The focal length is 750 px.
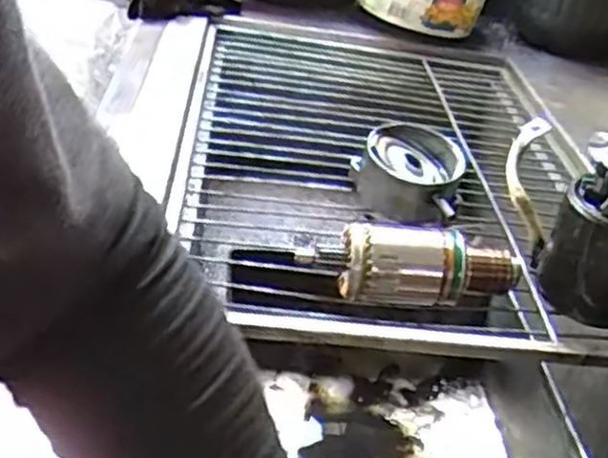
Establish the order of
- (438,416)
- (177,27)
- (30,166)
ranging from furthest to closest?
(177,27) → (438,416) → (30,166)

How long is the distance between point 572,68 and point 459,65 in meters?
0.17

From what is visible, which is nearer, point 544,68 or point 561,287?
point 561,287

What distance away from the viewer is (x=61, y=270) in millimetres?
224

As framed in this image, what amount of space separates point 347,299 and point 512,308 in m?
0.14

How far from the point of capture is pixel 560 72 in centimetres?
105.9

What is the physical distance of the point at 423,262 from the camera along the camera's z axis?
57.0cm

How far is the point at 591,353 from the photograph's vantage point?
56.4 cm

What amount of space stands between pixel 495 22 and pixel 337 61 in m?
0.31

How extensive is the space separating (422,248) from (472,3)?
57.2 cm

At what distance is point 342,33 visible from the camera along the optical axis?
3.479 feet

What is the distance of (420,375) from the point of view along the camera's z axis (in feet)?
2.54

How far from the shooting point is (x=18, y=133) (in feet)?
0.68

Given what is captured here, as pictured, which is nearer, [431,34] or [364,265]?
[364,265]

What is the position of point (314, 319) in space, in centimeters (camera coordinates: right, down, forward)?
(0.8, 6.5, 53.9)

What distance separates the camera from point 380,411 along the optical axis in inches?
28.87

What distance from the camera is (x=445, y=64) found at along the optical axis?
1.06 metres

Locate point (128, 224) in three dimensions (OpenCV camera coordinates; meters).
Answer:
(-0.061, -0.002, 0.261)

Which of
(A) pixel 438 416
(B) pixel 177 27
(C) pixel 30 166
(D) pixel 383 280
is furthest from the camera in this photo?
(B) pixel 177 27

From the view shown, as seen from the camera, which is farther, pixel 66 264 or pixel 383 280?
pixel 383 280

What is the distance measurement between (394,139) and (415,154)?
25mm

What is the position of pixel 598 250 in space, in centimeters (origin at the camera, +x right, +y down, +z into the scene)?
(21.6, 1.6, 54.8)

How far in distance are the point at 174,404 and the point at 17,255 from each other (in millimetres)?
81
